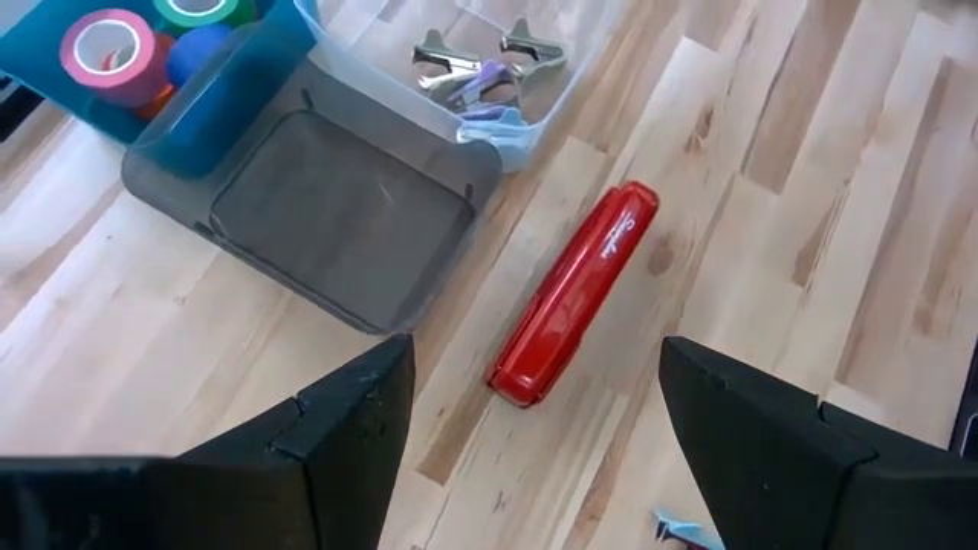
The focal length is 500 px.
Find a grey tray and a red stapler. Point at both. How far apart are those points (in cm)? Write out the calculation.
Grey tray: pixel (338, 207), depth ≈ 37.1 cm
Red stapler: pixel (576, 295), depth ≈ 31.4 cm
Offset in the image plane ≈ 18.1 cm
Depth offset = 37.1 − 31.4 = 5.7 cm
Distance = √(offset in the image plane² + depth offset²) = √(18.1² + 5.7²) = 19.0 cm
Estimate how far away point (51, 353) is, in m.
0.329
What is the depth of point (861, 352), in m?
0.378
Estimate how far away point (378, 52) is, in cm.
40.8
